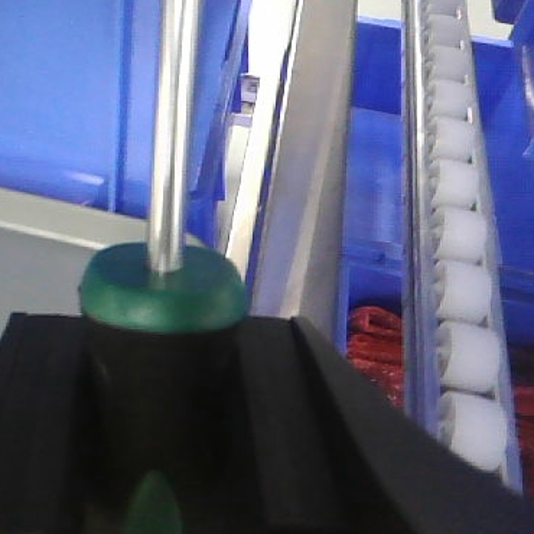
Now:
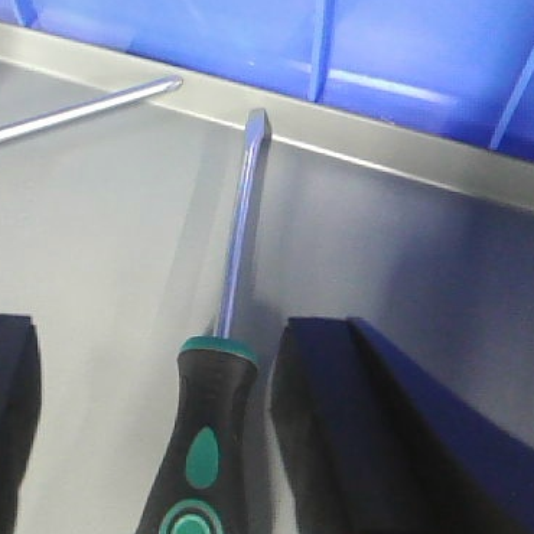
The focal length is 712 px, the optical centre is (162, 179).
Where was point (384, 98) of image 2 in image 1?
[31, 175]
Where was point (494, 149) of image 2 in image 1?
[113, 209]
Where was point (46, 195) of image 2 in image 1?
out of view
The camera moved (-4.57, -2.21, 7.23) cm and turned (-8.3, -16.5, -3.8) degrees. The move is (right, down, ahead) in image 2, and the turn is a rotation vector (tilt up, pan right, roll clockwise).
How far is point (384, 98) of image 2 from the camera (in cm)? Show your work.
Match in image 1: (31, 175)
Lens distortion: small
Without the rotation = (31, 175) rotated by (8.3, 16.5, 3.8) degrees = (242, 69)
Disparity in x = 242 - 384 = -142 px
Pixels from centre = 242 - 162 = 80 px
Depth = (focal length * move right - pixels from centre * move ahead) / disparity = (712 * (-4.57) - 80 * 7.23) / (-142) = (-3253.84 - 578.4) / (-142) = -3832.24 / (-142) = 27.0 cm
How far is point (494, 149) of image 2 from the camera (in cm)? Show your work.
Match in image 1: (113, 209)
Lens distortion: small
Without the rotation = (113, 209) rotated by (8.3, 16.5, 3.8) degrees = (323, 108)
Disparity in x = 323 - 494 = -171 px
Pixels from centre = 323 - 162 = 161 px
Depth = (focal length * move right - pixels from centre * move ahead) / disparity = (712 * (-4.57) - 161 * 7.23) / (-171) = (-3253.84 - 1164.03) / (-171) = -4417.87 / (-171) = 25.8 cm
